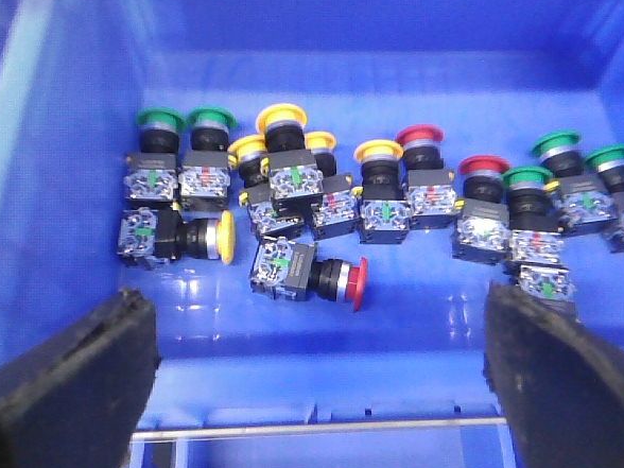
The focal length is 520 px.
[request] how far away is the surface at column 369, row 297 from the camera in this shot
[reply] 0.375 metres
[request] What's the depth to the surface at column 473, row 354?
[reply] 0.206 metres
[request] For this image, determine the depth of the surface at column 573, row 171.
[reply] 0.391 metres
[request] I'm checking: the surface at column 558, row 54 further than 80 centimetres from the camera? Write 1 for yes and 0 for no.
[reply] 0
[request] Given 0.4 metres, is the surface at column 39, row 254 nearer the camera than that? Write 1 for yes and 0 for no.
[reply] 1
